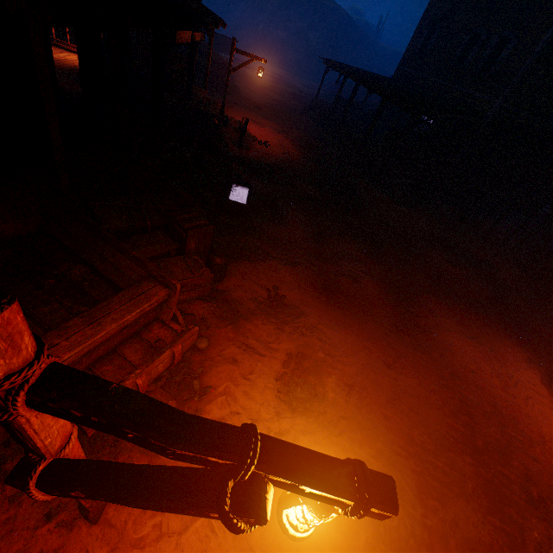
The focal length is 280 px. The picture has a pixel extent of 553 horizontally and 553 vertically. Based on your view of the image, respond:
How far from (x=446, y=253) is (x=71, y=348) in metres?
12.2

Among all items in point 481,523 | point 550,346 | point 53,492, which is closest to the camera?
point 53,492

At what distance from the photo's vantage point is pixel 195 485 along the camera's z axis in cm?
107

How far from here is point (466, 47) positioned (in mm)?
14703

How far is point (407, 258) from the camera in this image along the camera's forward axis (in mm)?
9562

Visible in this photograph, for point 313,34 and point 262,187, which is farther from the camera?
point 313,34

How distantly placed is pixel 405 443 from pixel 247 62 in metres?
15.1

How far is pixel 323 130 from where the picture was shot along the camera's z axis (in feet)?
65.7

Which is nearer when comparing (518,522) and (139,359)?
(139,359)

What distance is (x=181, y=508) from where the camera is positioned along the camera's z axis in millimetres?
1056

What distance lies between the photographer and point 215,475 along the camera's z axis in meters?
1.07

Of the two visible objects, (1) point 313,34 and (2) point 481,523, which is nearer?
(2) point 481,523

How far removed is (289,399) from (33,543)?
10.3 feet

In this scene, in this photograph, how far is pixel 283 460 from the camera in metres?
1.06

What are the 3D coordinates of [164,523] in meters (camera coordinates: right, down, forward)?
(-1.23, 2.72, 3.05)

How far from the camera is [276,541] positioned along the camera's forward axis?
3240 millimetres

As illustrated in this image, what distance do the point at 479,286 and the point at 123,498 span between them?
11727mm

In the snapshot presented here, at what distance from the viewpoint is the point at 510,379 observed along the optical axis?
6676mm

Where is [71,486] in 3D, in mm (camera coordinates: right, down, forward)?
(-947, 967, 1276)

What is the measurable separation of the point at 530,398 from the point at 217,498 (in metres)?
8.44

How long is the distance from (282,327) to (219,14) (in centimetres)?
6966

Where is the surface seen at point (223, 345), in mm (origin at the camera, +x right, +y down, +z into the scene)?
(-938, 1213, 4883)

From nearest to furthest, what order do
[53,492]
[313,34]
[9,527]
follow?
[53,492], [9,527], [313,34]
